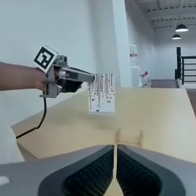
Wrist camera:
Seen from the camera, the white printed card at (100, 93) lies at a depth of thirty-nine centimetres.
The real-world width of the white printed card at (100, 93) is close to nine centimetres.
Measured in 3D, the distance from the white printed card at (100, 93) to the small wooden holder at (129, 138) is twenty-one centimetres.
